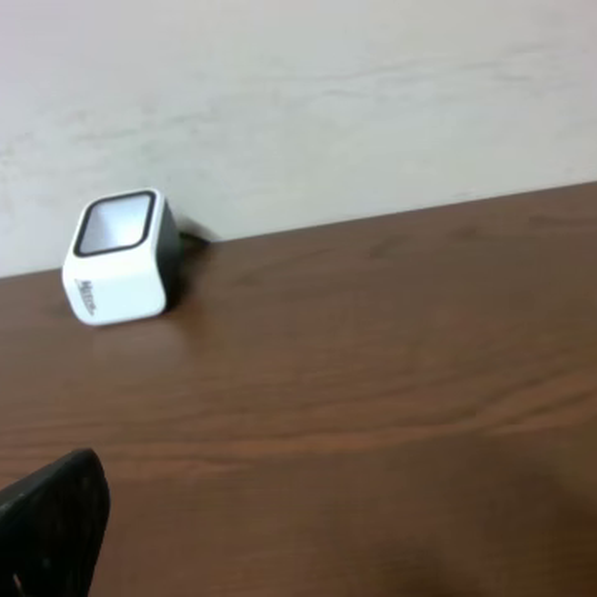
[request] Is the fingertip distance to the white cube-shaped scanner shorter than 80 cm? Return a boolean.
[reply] true
